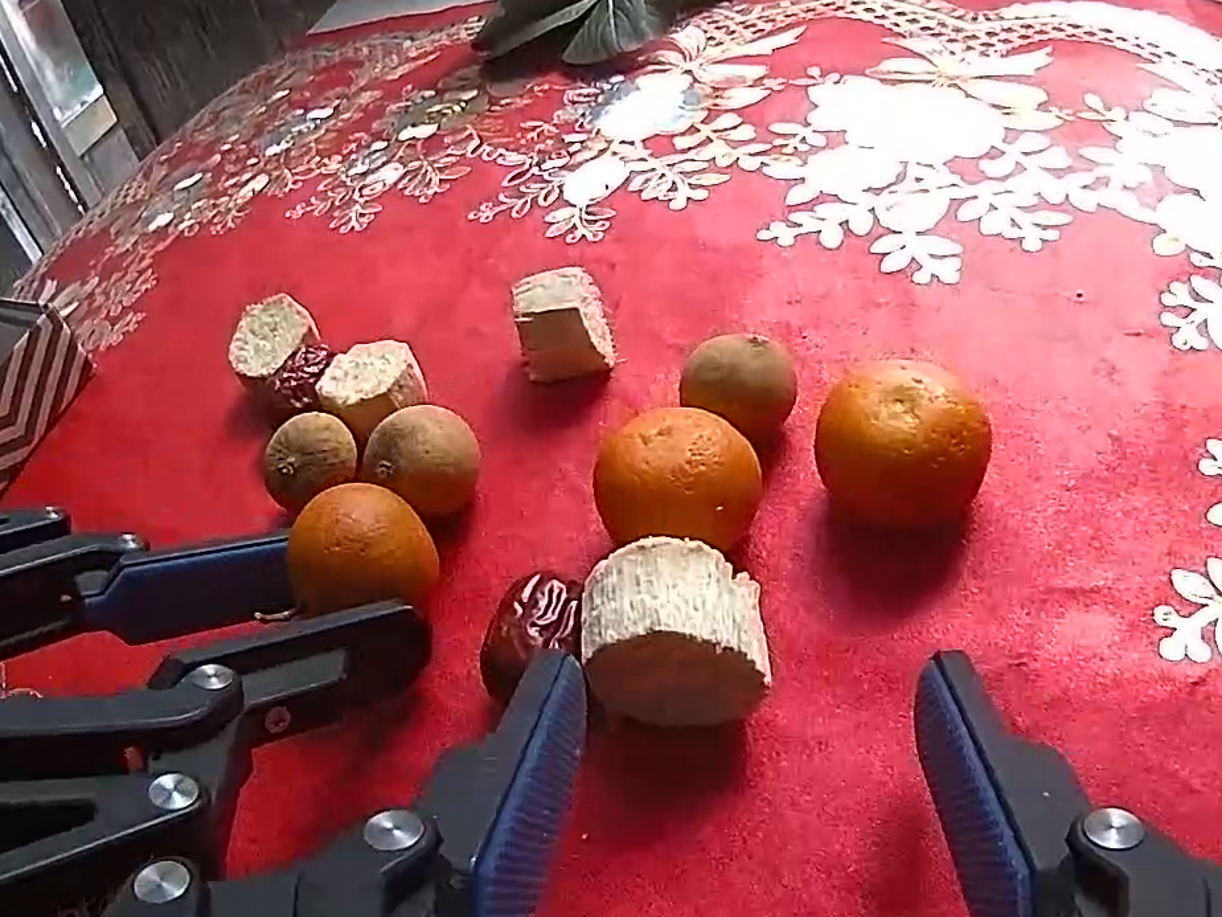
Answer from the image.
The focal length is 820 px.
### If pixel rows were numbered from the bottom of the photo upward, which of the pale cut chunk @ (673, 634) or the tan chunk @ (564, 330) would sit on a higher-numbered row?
The tan chunk.

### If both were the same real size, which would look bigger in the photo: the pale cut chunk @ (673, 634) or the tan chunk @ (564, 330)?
The pale cut chunk.

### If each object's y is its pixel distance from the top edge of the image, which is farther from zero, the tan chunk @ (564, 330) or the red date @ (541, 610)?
The red date.

